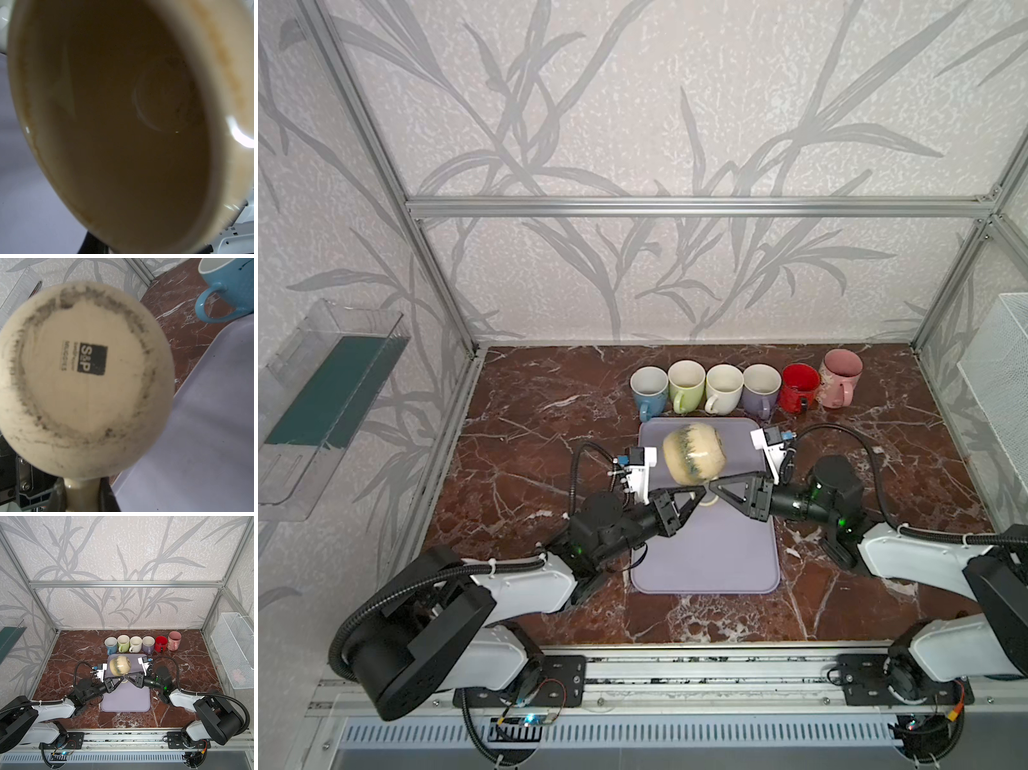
line length the handle at (81,511) to the blue mug at (246,277) (millimeters)	299
farther object (pixel (183,493) | the handle at (81,511))	pixel (183,493)
measured depth of the blue mug at (246,277) (millimeters)	254
